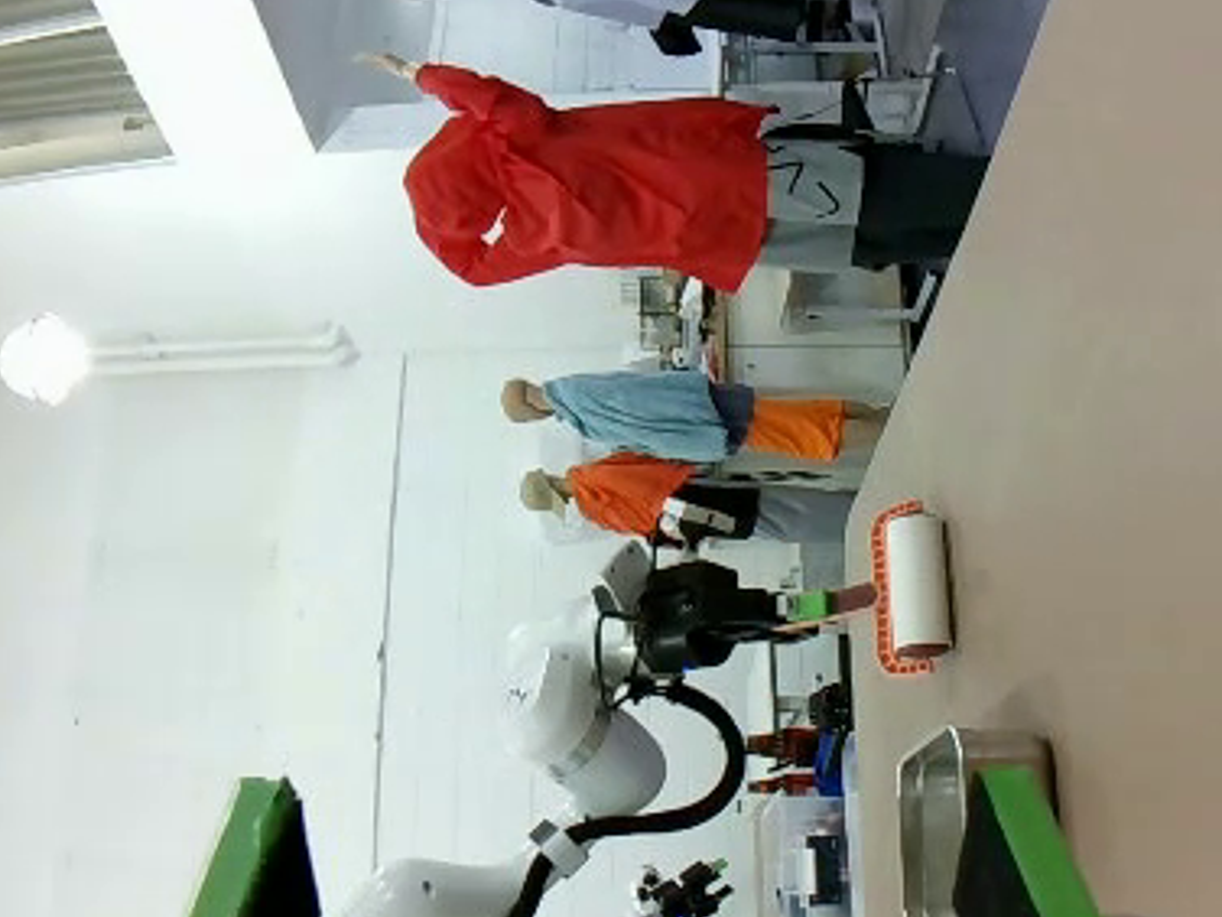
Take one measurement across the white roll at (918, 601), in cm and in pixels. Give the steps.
Physical size: about 10.7 cm
Endpoints: (915, 515), (921, 658)
Size in the image = sqrt((921 - 915)^2 + (658 - 515)^2) = 143 px
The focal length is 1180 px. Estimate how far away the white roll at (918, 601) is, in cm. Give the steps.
Distance = focal length * physical size / size in the image = 1180 * 10.7 / 143 = 88.3 cm
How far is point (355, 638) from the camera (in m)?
4.914
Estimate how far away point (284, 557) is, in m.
4.998
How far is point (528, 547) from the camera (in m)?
5.318
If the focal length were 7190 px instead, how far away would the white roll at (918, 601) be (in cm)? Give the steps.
Distance = focal length * physical size / size in the image = 7190 * 10.7 / 143 = 538.0 cm
